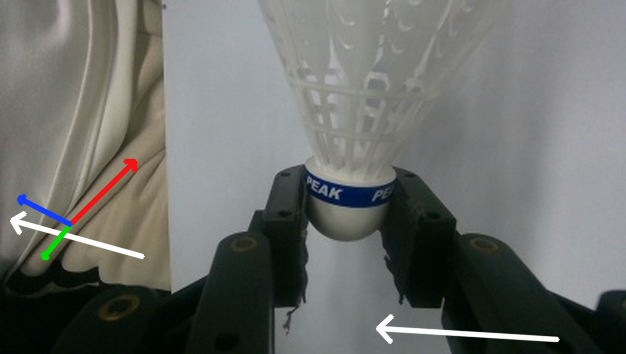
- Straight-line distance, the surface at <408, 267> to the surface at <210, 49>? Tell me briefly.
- As the crow flies, the surface at <408, 267> to the surface at <210, 49> is 15 centimeters.
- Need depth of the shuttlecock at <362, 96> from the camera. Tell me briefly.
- Seen from the camera, the shuttlecock at <362, 96> lies at a depth of 6 centimeters.
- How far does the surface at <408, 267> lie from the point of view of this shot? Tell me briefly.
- From the viewpoint of this photo, the surface at <408, 267> is 7 centimeters away.
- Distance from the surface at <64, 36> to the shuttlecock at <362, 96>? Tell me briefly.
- As the crow flies, the shuttlecock at <362, 96> to the surface at <64, 36> is 21 centimeters.
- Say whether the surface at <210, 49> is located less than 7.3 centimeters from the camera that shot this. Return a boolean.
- False
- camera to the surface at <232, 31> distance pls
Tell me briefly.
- The z-distance from the camera to the surface at <232, 31> is 16 centimeters.
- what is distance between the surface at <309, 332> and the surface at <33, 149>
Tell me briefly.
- As the crow flies, the surface at <309, 332> to the surface at <33, 149> is 20 centimeters.
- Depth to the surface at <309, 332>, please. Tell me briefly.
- In camera coordinates, the surface at <309, 332> has a depth of 18 centimeters.
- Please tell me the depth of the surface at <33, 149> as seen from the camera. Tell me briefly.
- Along the camera's viewing axis, the surface at <33, 149> is 19 centimeters out.
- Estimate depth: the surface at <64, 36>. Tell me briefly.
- The distance from the camera to the surface at <64, 36> is 18 centimeters.
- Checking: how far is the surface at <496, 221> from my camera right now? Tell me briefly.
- In this image, the depth of the surface at <496, 221> is roughly 17 centimeters.
